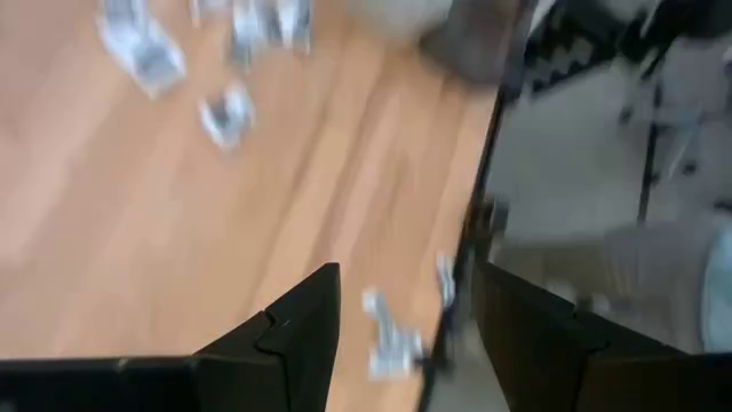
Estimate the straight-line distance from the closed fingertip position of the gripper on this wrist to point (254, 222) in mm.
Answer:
306

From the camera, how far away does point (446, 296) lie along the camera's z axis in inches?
18.80

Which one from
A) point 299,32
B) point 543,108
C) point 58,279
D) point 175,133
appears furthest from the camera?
point 543,108

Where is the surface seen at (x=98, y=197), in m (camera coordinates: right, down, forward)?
(-0.244, -0.011, 0.332)

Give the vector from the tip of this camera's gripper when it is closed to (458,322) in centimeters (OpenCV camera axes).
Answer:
(10.6, 12.7, 37.1)

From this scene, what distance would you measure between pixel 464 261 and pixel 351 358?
19.6cm

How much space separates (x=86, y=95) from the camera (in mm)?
337

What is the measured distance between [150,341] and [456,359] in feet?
1.144

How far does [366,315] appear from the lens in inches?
16.85

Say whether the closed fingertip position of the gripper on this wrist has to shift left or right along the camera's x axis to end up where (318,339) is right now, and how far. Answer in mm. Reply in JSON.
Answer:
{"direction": "left", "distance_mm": 21}

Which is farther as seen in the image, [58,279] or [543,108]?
[543,108]

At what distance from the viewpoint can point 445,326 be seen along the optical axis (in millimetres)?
471

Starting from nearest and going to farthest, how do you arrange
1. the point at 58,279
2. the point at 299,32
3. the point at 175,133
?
the point at 58,279
the point at 175,133
the point at 299,32

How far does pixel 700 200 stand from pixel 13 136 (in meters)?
2.724

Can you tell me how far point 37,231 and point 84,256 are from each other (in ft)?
0.131

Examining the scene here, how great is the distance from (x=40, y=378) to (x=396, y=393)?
0.447 meters

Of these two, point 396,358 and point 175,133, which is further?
point 396,358

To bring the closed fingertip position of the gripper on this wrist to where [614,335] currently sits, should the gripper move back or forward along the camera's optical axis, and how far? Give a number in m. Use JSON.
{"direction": "back", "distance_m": 0.047}

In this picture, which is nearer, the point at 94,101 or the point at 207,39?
the point at 94,101

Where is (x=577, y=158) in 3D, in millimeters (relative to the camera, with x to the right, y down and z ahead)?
(978, -240, 1730)

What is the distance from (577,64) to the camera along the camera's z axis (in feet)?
2.294

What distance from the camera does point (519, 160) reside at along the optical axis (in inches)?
61.77

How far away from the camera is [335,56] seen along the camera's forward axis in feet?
1.478

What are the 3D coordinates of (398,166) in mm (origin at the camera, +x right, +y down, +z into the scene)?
(38, -55, 471)

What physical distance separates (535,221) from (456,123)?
120.6 centimetres

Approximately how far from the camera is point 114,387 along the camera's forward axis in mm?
36

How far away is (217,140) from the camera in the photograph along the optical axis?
38.1cm
